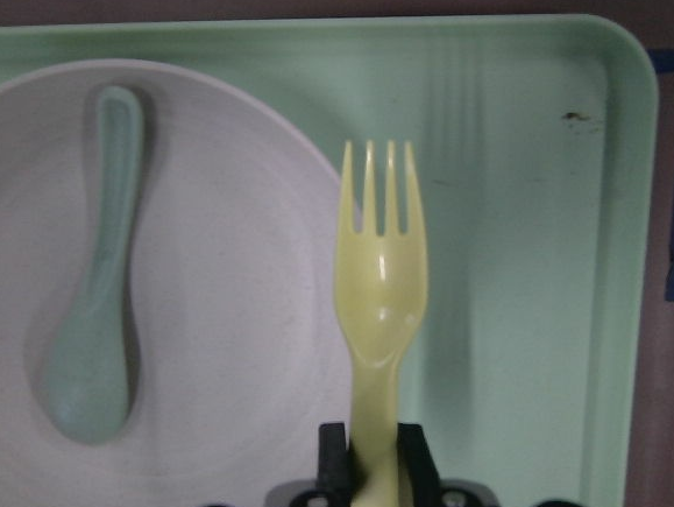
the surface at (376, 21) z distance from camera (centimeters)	20.9
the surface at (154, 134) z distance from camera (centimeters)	21.2
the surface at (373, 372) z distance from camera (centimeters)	15.4
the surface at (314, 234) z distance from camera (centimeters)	21.6
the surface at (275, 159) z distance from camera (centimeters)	20.9
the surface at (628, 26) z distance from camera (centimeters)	22.3
